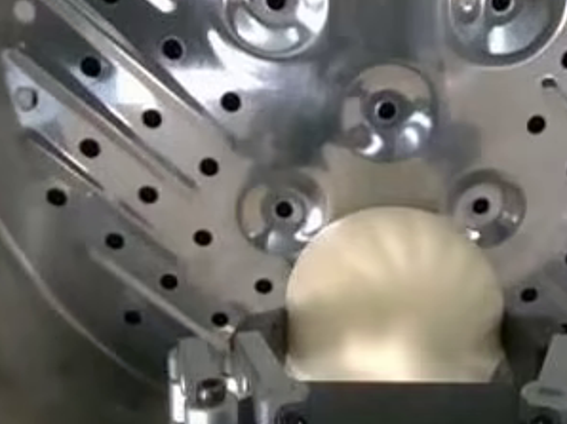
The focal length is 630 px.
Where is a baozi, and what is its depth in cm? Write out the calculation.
Pixel: (392, 297)
Edge pixels: (286, 293), (503, 293)
Size in the image = 503 - 286 = 217 px
Actual size ~ 8.3 cm
Distance from the camera = focal length * actual size / size in the image = 630 * 8.3 / 217 = 24.1 cm
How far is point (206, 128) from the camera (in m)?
0.213
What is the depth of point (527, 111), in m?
0.218
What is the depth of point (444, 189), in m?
0.228
